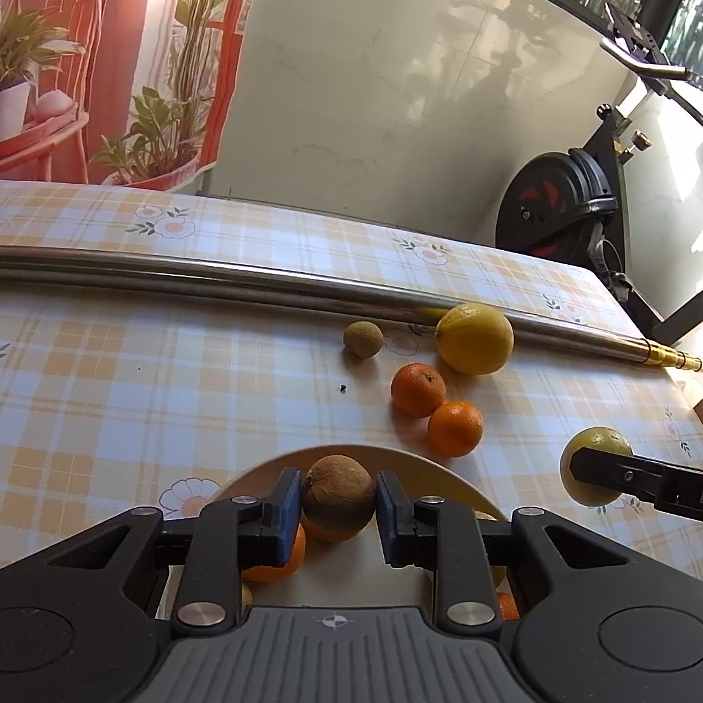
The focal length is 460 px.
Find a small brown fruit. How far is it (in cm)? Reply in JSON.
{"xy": [362, 338], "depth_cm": 32.6}
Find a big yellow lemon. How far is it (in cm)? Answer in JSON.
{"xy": [473, 338], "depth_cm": 32.9}
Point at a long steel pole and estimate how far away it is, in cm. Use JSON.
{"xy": [160, 270], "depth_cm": 31.0}
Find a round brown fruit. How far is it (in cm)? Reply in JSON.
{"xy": [337, 493], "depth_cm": 12.9}
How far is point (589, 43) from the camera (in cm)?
108.8
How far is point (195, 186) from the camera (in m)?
1.108
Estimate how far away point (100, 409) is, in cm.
24.7
